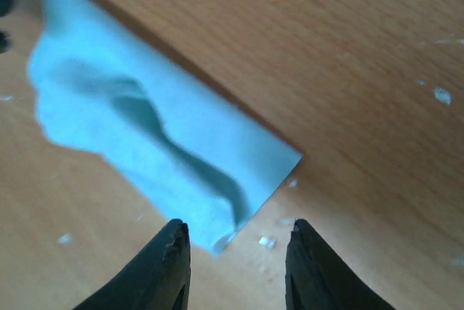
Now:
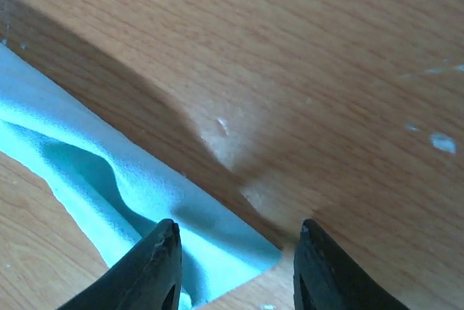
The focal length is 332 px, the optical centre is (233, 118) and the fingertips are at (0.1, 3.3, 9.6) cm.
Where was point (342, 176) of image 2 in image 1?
[363, 115]
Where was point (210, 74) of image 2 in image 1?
[273, 27]
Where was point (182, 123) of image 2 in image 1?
[242, 62]
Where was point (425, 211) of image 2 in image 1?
[423, 148]
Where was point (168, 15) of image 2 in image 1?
out of view
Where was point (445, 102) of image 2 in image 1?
[448, 65]
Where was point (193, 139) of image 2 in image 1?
[248, 76]
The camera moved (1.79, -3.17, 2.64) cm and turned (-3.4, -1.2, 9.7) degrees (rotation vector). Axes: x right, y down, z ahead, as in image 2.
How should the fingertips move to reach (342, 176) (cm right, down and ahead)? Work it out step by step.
Match in image 1: (363, 115)
Lens distortion: small
Without the rotation = (363, 115) rotated by (3.4, 1.2, -9.7) degrees = (368, 72)
Disparity in y = 72 - 176 = -104 px
Pixels from centre = 72 - 118 = -46 px
Depth = (focal length * move down - pixels from centre * move ahead) / disparity = (332 * (-3.17) - (-46) * 2.64) / (-104) = (-1052.44 - (-121.44)) / (-104) = -931 / (-104) = 9.0 cm
Right of the camera = (x - centre x) * depth / focal length = (342 - 233) * 9.0 / 332 = 3.0 cm
Down from the camera = (y - centre y) * depth / focal length = (176 - 118) * 9.0 / 332 = 1.6 cm
Offset = (right, down, depth) - fingertips = (3.0, 1.6, 9.0) - (0.1, 3.3, 9.6) = (2.9, -1.7, -0.6) cm
If I closed now, would that point be between the fingertips? maybe
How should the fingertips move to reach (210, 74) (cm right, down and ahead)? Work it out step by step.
Match in image 1: (273, 27)
Lens distortion: small
Without the rotation = (273, 27) rotated by (3.4, 1.2, -9.7) degrees = (263, -1)
Disparity in y = -1 - 74 = -75 px
Pixels from centre = -1 - 118 = -119 px
Depth = (focal length * move down - pixels from centre * move ahead) / disparity = (332 * (-3.17) - (-119) * 2.64) / (-75) = (-1052.44 - (-314.16)) / (-75) = -738.28 / (-75) = 9.8 cm
Right of the camera = (x - centre x) * depth / focal length = (210 - 233) * 9.8 / 332 = -0.7 cm
Down from the camera = (y - centre y) * depth / focal length = (74 - 118) * 9.8 / 332 = -1.3 cm
Offset = (right, down, depth) - fingertips = (-0.7, -1.3, 9.8) - (0.1, 3.3, 9.6) = (-0.8, -4.6, 0.2) cm
If I closed now, would that point be between the fingertips? no
